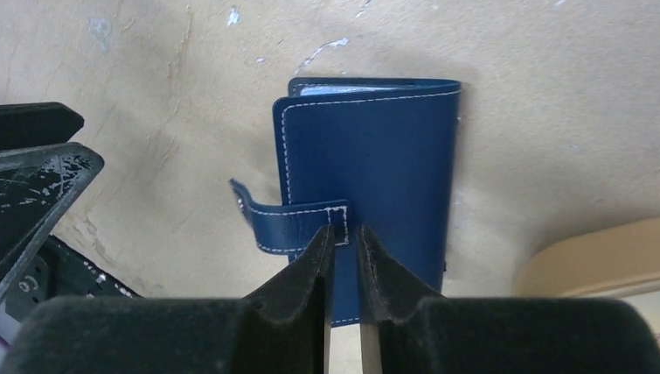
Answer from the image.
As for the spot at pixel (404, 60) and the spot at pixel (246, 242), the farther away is the spot at pixel (246, 242).
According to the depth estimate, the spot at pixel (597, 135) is 5.8 inches from the camera.
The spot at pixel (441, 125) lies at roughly 6.0 inches from the camera.
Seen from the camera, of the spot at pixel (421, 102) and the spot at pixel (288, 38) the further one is the spot at pixel (288, 38).
